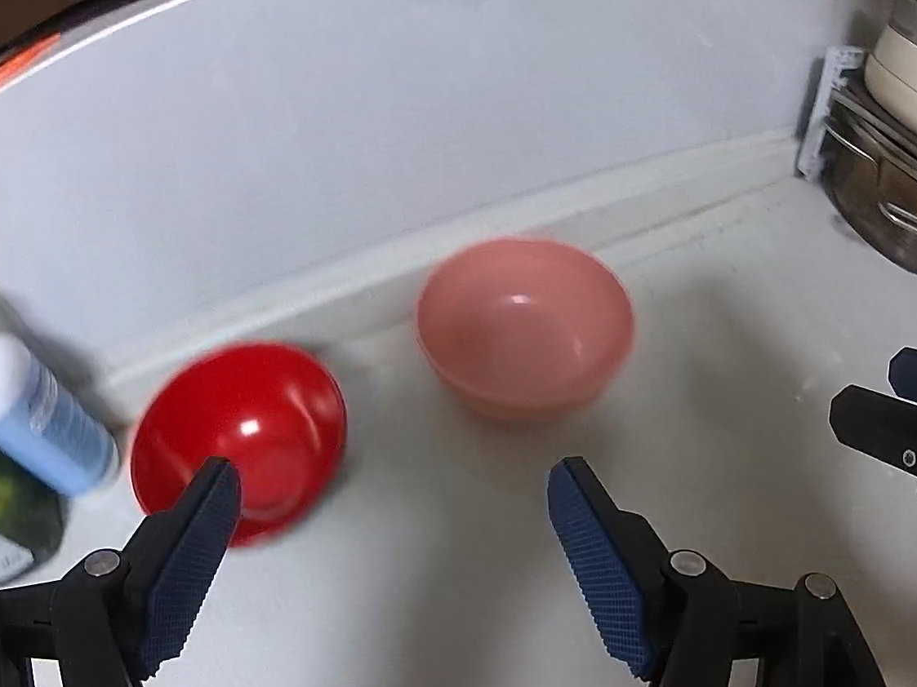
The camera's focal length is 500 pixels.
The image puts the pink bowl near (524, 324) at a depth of 12 inches.
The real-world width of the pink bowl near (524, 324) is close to 5 inches.
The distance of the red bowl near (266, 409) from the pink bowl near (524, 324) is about 6 inches.
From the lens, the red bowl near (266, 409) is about 11 inches away.
